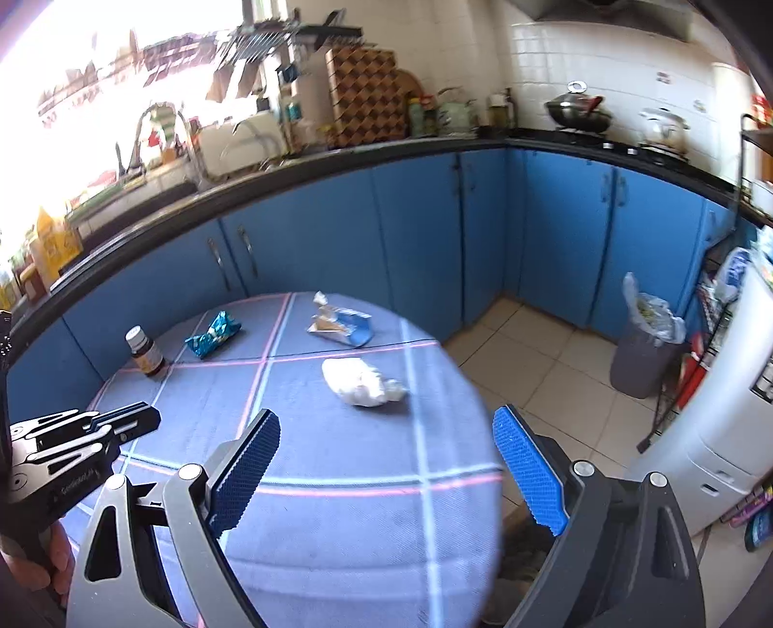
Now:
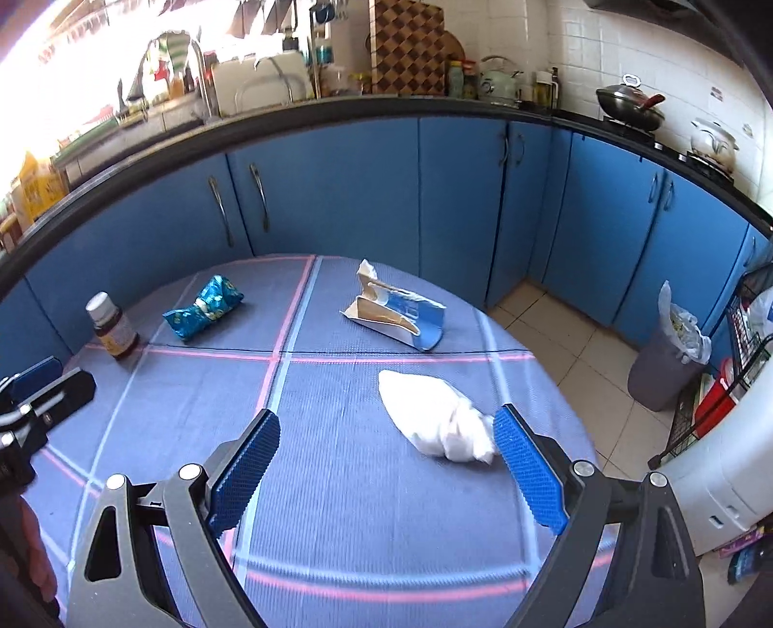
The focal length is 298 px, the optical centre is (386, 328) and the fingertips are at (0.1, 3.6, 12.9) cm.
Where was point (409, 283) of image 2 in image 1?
[352, 304]
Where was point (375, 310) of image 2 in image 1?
[325, 324]
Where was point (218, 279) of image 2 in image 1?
[222, 314]
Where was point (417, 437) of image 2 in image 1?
[341, 393]
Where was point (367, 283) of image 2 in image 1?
[320, 307]
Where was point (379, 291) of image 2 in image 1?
[329, 311]
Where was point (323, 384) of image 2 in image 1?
[293, 373]
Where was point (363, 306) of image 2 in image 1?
[318, 322]
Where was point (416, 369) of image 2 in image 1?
[348, 356]
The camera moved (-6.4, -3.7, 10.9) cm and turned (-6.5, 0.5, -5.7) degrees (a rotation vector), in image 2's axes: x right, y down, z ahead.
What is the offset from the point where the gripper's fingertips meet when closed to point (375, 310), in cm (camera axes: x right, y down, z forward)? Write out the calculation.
Same point in image 1: (325, 324)
Lens distortion: small
With the camera's turn undone = (325, 324) rotated by (6.5, -0.5, 5.7) degrees = (324, 284)
Disparity in x = 324 - 375 = -51 px
Pixels from centre = 324 - 386 = -62 px
Depth = (focal length × move right - pixels from centre × move ahead) / disparity = (298 × (-6.4) - (-62) × 10.9) / (-51) = (-1907.2 - (-675.8)) / (-51) = -1231.4 / (-51) = 24.1 cm
Right of the camera = (x - centre x) × depth / focal length = (375 - 386) × 24.1 / 298 = -0.9 cm
Down from the camera = (y - centre y) × depth / focal length = (310 - 328) × 24.1 / 298 = -1.5 cm
Offset = (right, down, depth) - fingertips = (-0.9, -1.5, 24.1) - (0.1, 3.6, 12.9) = (-1.0, -5.1, 11.2) cm
Between the fingers? no
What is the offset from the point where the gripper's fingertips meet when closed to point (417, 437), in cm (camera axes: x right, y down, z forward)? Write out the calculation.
Same point in image 1: (341, 393)
Lens distortion: small
With the camera's turn undone = (341, 393) rotated by (6.5, -0.5, 5.7) degrees = (335, 354)
Disparity in y = 354 - 437 = -83 px
Pixels from centre = 354 - 328 = 26 px
Depth = (focal length × move down - pixels from centre × move ahead) / disparity = (298 × (-3.7) - 26 × 10.9) / (-83) = (-1102.6 - 283.4) / (-83) = -1386 / (-83) = 16.7 cm
Right of the camera ≈ 1.8 cm
Down from the camera ≈ 6.4 cm
Offset = (right, down, depth) - fingertips = (1.8, 6.4, 16.7) - (0.1, 3.6, 12.9) = (1.7, 2.8, 3.8) cm
Between the fingers? no
